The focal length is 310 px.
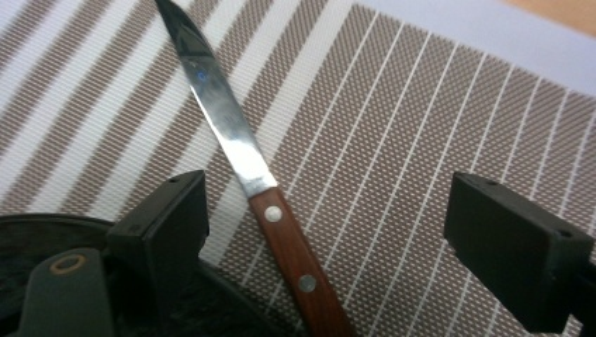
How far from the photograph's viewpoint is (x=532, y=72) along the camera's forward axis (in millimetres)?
134

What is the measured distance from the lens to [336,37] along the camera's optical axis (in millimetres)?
138

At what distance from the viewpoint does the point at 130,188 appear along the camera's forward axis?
12.3cm

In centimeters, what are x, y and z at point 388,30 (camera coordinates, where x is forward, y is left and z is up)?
(13.8, -4.1, 6.3)

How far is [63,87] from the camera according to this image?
0.433ft

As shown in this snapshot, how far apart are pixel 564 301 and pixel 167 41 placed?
159mm

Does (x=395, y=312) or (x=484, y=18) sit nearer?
(x=395, y=312)

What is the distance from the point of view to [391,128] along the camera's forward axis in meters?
0.129

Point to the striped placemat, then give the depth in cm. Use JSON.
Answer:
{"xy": [423, 106], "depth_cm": 13.1}

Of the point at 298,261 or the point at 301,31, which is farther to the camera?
the point at 301,31

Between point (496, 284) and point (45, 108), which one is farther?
point (45, 108)

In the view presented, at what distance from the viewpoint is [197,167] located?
0.125 m

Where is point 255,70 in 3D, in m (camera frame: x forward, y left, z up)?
(0.134, 0.019, 0.043)

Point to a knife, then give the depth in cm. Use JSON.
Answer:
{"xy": [281, 232], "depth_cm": 11.6}

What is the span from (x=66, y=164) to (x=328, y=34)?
12.5cm

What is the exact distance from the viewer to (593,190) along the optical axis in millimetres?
124

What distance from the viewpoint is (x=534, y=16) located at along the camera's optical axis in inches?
5.54

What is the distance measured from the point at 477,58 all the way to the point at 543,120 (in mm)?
38

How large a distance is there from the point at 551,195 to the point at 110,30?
20.3 cm
